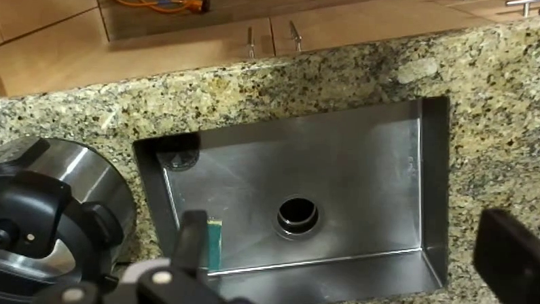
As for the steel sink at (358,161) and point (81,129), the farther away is the steel sink at (358,161).
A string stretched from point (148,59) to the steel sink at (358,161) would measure 47.2 centimeters.
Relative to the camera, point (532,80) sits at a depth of 79.7 centimeters.
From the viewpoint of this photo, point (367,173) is 102.3 centimeters away.
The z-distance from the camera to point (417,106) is 97.2 centimeters.
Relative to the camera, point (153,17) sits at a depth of 154.6 centimeters.
